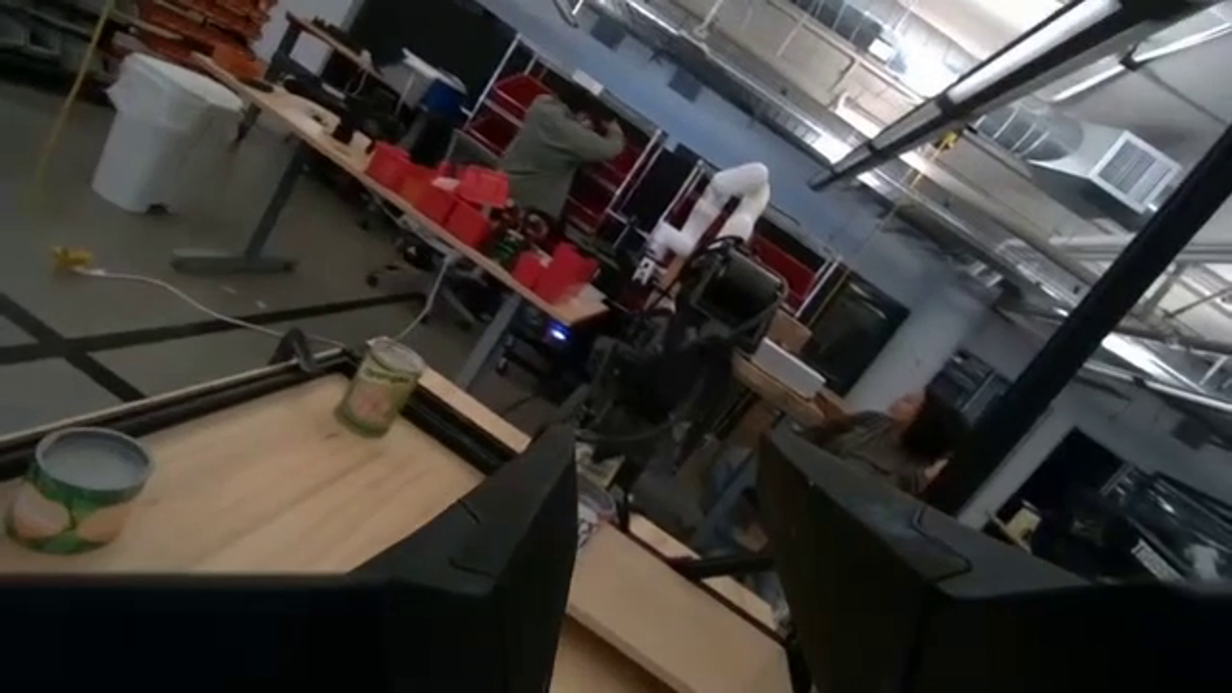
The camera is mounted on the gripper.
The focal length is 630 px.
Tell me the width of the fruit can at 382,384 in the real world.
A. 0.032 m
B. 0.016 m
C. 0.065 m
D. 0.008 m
C. 0.065 m
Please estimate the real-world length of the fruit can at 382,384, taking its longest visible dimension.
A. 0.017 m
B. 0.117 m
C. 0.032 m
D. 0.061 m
B. 0.117 m
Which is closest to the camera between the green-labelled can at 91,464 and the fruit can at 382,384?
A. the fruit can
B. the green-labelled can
B. the green-labelled can
